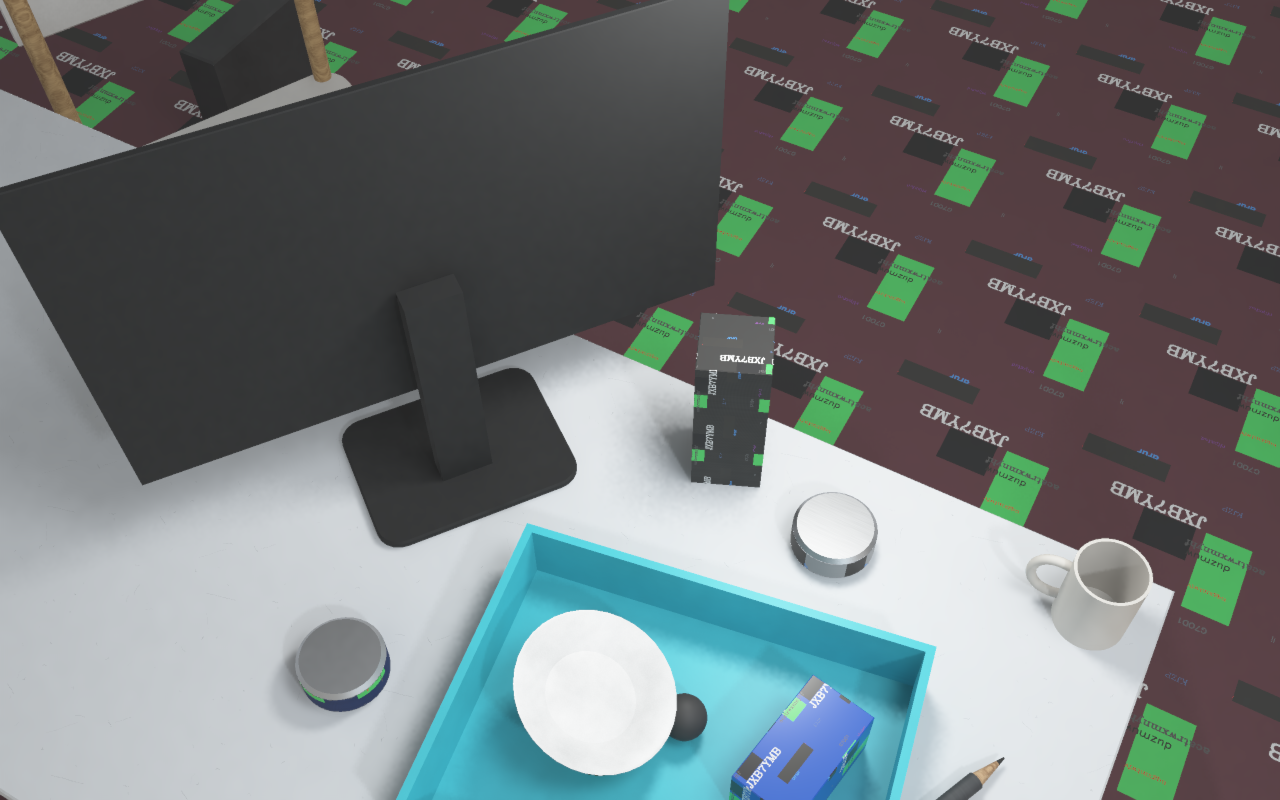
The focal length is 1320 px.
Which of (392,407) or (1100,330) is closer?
(392,407)

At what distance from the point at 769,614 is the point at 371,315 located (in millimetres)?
459

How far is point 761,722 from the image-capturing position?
48.41 inches

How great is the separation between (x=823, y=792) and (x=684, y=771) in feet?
0.431

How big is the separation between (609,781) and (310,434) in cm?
51.2

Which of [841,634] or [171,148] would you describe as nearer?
[171,148]

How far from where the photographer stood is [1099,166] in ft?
8.624

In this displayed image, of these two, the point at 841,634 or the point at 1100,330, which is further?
the point at 1100,330

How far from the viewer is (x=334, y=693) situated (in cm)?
121.7

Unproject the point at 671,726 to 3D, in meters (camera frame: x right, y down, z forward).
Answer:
(0.028, 0.292, 1.184)

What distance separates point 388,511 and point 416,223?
0.358 m

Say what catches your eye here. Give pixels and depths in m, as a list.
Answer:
- can [833, 534]: 1.315 m
- mug [1106, 580]: 1.293 m

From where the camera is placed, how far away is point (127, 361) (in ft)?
3.653

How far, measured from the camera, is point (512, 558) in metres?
1.255

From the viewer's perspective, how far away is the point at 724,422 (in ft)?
4.282

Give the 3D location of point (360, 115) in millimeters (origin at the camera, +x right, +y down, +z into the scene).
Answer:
(-217, -221, 1028)

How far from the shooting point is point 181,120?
8.980 ft

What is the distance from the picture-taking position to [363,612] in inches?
51.43
